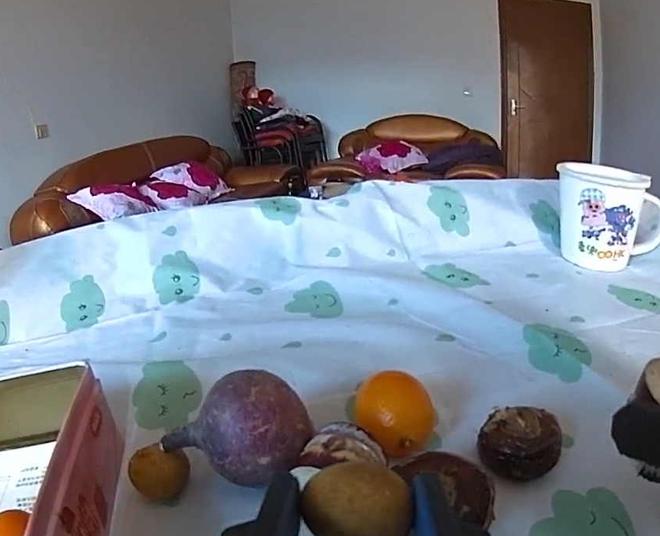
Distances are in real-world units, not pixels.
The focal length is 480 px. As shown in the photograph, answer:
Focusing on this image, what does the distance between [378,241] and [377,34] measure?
428.9cm

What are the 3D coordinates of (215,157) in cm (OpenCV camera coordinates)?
(-92.2, -92.5, 374.2)

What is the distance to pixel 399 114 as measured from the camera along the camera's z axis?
14.007 feet

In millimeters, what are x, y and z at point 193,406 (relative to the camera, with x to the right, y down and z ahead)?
(-76, 74, 246)

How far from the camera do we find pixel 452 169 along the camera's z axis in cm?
351.9

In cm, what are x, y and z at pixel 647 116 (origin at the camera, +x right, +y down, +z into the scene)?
(241.6, -133.3, 301.3)

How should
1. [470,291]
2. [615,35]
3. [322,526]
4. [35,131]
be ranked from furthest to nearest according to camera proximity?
[615,35]
[35,131]
[470,291]
[322,526]

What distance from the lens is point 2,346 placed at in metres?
0.341

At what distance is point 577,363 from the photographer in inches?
9.62

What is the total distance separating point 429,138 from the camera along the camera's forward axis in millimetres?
3866

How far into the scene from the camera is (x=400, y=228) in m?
0.470

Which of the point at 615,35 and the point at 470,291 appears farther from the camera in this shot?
the point at 615,35

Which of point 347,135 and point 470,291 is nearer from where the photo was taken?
point 470,291

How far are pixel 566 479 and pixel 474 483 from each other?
6.0cm

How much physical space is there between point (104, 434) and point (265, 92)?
447.1cm

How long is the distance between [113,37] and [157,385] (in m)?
3.582

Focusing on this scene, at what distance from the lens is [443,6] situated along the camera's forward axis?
3.874 m

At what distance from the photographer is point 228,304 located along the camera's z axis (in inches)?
14.98

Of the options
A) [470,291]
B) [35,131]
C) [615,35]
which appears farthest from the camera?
[615,35]

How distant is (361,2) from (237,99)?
1512 millimetres

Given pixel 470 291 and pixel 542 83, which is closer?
pixel 470 291

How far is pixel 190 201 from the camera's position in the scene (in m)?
2.768

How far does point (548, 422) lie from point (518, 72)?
4.487m
